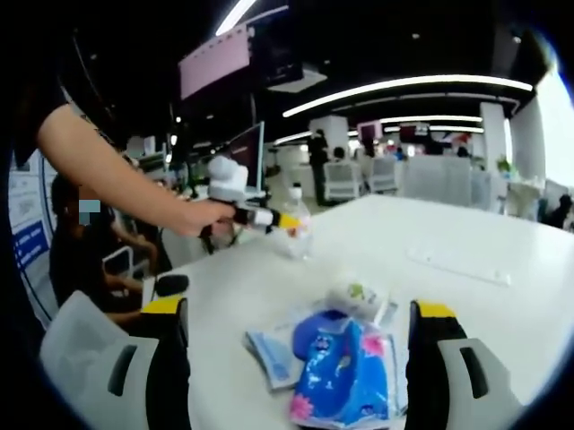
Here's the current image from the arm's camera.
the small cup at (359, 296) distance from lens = 9.2 in
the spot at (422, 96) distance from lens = 127.0 in
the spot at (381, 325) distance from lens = 9.1 in
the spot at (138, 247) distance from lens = 46.3 in
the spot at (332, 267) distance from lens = 16.6 in
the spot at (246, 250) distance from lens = 22.1 in
